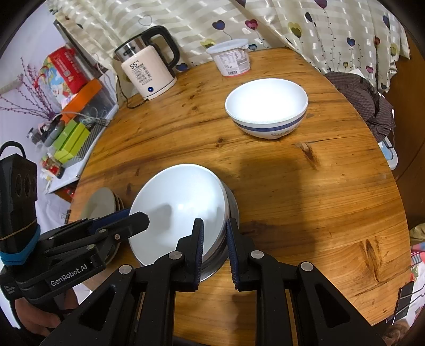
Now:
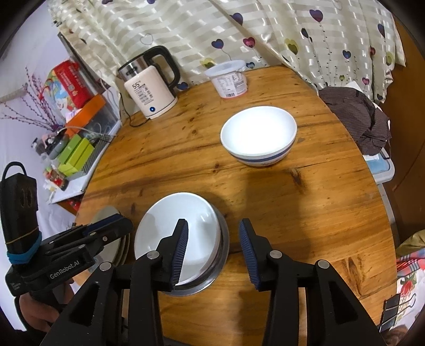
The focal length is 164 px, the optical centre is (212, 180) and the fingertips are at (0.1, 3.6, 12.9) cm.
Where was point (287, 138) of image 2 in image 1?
[297, 108]
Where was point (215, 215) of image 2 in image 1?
[223, 189]
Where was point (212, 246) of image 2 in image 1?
[219, 229]
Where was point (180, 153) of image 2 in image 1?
[180, 129]
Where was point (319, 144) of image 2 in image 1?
[329, 121]
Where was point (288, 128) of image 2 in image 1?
[298, 99]
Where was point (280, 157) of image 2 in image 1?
[290, 128]
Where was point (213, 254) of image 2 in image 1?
[219, 239]
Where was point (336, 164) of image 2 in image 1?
[348, 142]
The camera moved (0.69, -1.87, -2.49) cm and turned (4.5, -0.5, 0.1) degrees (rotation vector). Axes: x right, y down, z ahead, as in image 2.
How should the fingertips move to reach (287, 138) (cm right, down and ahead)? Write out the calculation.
In image 1: (297, 108)
Lens distortion: too large to triangulate
Estimated depth ≈ 21.9 cm
Right of the camera ≈ 11.1 cm
Down from the camera ≈ -6.3 cm
Offset = (right, down, depth) - fingertips = (11.1, -6.3, 21.9) - (0.1, 3.6, 12.9) = (11.0, -9.9, 9.0) cm
Would the fingertips close on that exact spot? no
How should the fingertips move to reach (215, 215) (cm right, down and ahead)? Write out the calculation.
In image 1: (223, 189)
Lens distortion: too large to triangulate
Estimated depth ≈ 16.7 cm
Right of the camera = (x - centre x) * depth / focal length = (215 - 212) * 16.7 / 164 = 0.3 cm
Down from the camera = (y - centre y) * depth / focal length = (215 - 180) * 16.7 / 164 = 3.6 cm
Offset = (right, down, depth) - fingertips = (0.3, 3.6, 16.7) - (0.1, 3.6, 12.9) = (0.2, 0.0, 3.8) cm
Would the fingertips close on that exact spot? no
